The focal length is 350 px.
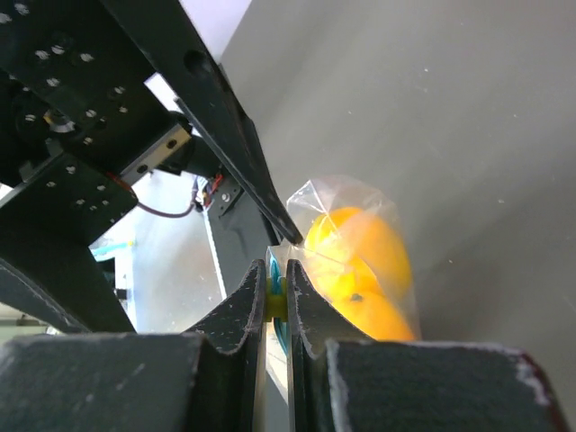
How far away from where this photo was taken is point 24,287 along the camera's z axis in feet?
0.43

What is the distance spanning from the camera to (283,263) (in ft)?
0.44

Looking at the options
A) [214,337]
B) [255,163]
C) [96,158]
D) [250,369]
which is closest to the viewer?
[250,369]

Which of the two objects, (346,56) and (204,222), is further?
(204,222)

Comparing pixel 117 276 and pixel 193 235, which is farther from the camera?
pixel 117 276

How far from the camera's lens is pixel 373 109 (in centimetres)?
37.3

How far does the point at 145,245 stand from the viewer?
82.9cm

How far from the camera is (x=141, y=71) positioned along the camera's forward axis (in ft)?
0.46

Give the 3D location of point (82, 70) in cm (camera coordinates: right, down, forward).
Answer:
(-7.5, -5.4, 12.8)

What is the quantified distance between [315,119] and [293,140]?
0.04 m

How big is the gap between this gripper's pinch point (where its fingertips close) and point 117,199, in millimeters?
93

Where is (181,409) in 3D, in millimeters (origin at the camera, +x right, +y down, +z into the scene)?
(-9, 16, 30)

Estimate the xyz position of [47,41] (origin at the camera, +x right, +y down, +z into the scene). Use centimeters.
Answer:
(-8.0, -5.9, 11.6)

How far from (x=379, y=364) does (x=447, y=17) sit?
0.38 meters

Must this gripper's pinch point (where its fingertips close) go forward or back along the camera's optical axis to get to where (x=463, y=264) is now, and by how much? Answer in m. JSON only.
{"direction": "forward", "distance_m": 0.124}

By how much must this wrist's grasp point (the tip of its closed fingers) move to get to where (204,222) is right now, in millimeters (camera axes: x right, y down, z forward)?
(-141, -14, 464)

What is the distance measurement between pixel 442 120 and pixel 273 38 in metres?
0.36

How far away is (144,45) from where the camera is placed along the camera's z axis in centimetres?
11.5

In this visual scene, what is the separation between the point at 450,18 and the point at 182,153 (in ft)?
1.29

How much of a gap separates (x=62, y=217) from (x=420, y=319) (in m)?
0.26

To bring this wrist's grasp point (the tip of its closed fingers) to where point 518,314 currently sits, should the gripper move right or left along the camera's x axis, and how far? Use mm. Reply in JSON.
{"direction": "right", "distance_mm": 161}

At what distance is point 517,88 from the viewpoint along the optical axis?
265mm

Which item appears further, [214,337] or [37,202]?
[37,202]

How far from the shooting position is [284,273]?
0.410 ft

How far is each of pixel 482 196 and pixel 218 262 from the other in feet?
1.27

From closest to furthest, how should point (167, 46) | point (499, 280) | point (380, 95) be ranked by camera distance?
point (167, 46) → point (499, 280) → point (380, 95)

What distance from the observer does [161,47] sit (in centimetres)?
11.7
